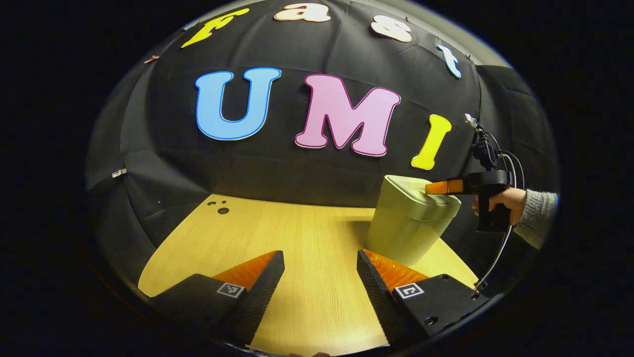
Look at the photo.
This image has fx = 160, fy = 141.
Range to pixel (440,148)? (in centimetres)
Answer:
53.6
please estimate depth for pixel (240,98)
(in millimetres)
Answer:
406
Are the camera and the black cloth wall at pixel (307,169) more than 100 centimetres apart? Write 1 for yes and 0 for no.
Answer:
0
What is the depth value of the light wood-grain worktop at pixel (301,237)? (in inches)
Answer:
20.9
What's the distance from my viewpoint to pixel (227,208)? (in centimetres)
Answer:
62.6
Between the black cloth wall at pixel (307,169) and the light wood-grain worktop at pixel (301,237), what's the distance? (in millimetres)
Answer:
288
